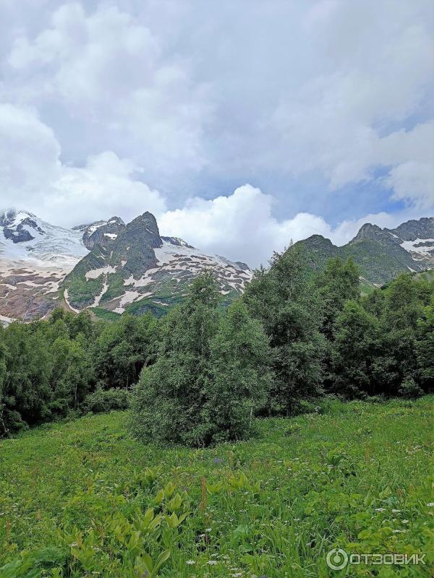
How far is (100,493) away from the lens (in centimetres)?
740

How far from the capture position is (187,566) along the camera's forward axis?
397 cm

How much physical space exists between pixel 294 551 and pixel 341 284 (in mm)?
54925

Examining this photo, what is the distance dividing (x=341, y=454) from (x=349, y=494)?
2646mm

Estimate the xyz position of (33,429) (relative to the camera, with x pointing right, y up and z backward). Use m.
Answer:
(-23.58, -18.10, -42.75)

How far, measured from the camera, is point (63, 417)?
5091 cm

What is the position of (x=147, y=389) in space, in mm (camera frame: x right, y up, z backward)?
(-4663, -6763, -22438)

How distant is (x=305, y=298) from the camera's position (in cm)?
2995

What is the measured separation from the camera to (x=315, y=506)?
5.20m

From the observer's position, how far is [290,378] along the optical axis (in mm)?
27844

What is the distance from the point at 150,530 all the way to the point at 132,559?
0.49 metres

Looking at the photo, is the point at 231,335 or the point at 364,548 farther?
the point at 231,335

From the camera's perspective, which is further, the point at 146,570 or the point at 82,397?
the point at 82,397

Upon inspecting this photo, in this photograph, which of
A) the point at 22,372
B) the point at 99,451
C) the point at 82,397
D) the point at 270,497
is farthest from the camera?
the point at 82,397

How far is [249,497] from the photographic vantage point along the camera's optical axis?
5.86 m

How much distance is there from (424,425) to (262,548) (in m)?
13.0

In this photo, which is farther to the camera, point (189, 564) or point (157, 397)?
point (157, 397)

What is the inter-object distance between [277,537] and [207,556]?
93 cm

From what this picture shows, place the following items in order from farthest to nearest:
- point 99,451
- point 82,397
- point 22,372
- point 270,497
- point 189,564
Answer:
point 82,397, point 22,372, point 99,451, point 270,497, point 189,564

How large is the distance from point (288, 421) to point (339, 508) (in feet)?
63.1

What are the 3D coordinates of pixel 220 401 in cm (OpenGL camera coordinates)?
(19, -662, -1956)

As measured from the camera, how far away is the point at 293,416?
2656 cm

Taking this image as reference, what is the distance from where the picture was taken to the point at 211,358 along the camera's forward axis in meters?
21.0
